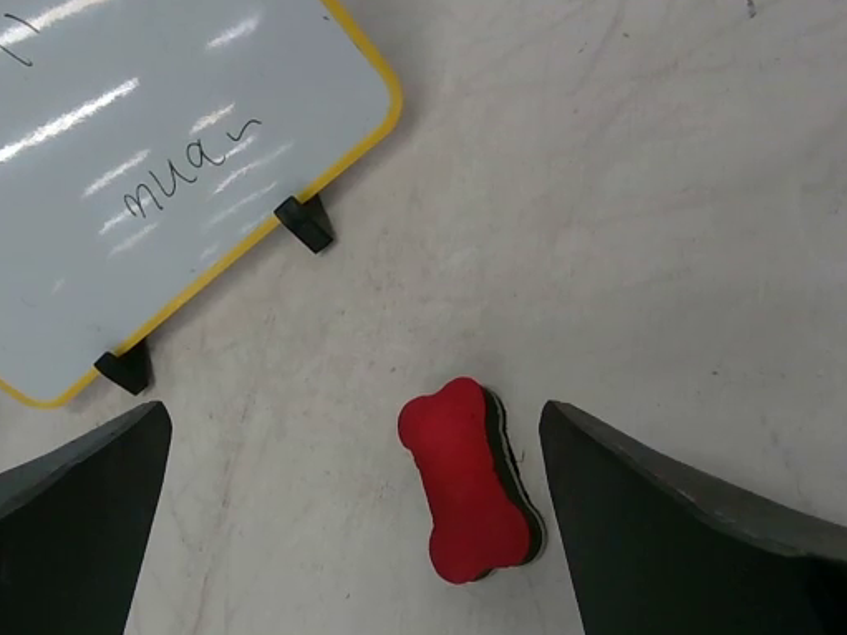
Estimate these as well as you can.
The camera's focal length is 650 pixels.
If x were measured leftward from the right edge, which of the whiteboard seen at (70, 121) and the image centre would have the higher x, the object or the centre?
The object
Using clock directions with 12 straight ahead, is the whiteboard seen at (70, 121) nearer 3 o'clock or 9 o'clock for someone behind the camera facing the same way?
9 o'clock
